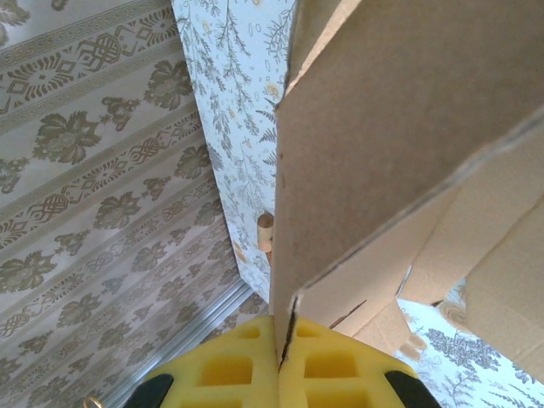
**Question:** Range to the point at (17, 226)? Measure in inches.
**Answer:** Roughly 15.5 in.

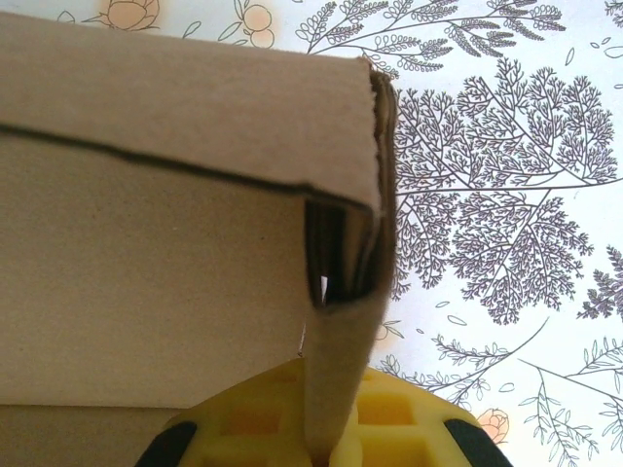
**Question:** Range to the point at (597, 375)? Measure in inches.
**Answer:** Roughly 6.6 in.

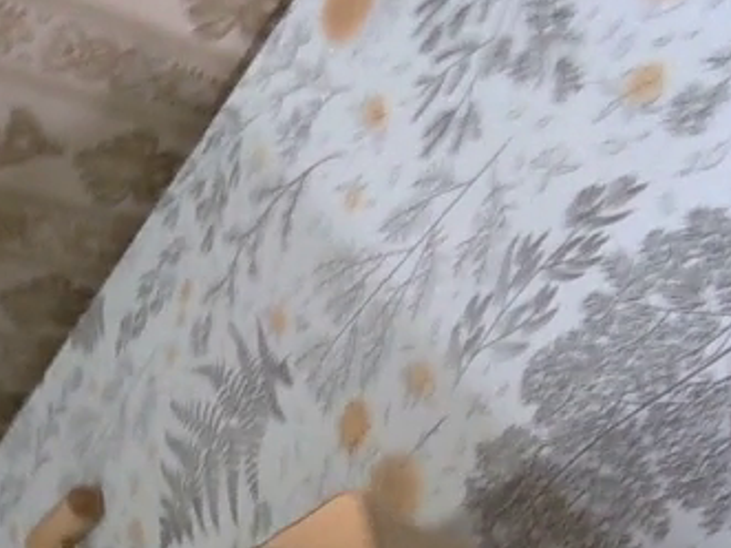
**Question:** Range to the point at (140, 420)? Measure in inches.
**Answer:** Roughly 21.4 in.

